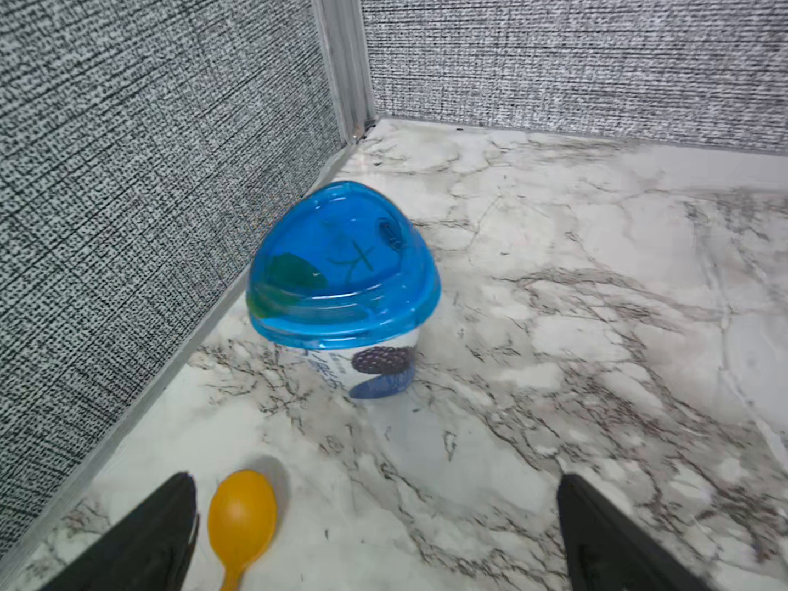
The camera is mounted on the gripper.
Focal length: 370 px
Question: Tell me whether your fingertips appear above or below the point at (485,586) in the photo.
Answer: above

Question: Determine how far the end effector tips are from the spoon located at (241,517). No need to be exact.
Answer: 14 cm

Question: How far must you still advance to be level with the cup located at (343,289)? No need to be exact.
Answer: 8 cm

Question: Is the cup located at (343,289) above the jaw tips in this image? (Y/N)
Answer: Y

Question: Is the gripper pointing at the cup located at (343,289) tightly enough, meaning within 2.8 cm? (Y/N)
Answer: Y

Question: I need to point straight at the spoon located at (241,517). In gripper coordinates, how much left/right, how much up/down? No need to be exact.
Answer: 7 cm to the left, 11 cm down

